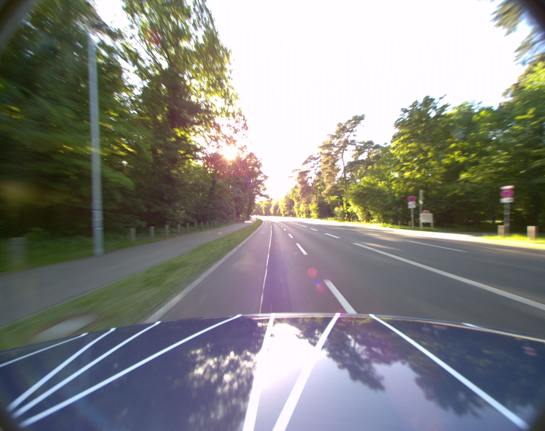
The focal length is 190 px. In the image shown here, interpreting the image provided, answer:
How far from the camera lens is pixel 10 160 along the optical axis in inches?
284

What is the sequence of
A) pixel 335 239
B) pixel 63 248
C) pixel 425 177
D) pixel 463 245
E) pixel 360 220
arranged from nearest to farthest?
pixel 63 248 < pixel 463 245 < pixel 335 239 < pixel 425 177 < pixel 360 220

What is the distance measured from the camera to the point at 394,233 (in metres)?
14.9

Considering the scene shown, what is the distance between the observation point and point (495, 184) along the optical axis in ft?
58.6

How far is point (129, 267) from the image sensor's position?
636 centimetres

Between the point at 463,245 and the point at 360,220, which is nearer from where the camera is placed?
the point at 463,245

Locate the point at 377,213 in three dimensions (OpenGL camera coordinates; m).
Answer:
(14.54, 0.65, -26.73)

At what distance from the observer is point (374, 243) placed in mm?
10240

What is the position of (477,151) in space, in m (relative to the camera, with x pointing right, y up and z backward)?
(24.61, 7.93, -23.09)

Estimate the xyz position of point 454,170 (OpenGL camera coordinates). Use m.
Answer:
(21.41, 5.61, -22.67)

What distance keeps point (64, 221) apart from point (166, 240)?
479 centimetres

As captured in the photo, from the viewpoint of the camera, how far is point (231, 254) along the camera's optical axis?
8518mm

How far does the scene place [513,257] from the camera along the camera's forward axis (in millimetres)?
6657

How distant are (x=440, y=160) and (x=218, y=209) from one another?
2858cm

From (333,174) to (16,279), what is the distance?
3700 centimetres

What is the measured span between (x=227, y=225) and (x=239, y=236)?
1506cm

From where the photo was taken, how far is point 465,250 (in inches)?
314

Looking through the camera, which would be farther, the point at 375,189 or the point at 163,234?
the point at 375,189

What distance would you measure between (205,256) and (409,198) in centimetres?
2119

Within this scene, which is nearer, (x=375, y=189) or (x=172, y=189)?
(x=172, y=189)

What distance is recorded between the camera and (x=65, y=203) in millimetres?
9291

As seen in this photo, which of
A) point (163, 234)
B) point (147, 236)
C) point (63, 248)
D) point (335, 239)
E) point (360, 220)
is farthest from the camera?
point (360, 220)

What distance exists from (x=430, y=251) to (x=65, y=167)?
14.6m
